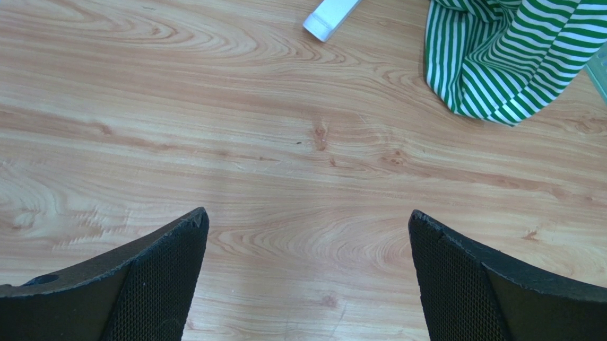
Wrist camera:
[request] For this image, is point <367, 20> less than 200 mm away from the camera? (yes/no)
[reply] No.
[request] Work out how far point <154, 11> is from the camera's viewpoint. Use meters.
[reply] Looks like 0.361 m.
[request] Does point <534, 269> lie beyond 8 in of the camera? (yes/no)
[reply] No.
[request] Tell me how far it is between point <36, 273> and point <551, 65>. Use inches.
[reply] Roughly 19.6 in.
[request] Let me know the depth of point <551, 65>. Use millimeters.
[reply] 319 mm from the camera.
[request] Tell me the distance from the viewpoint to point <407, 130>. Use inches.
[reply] 15.7 in from the camera.
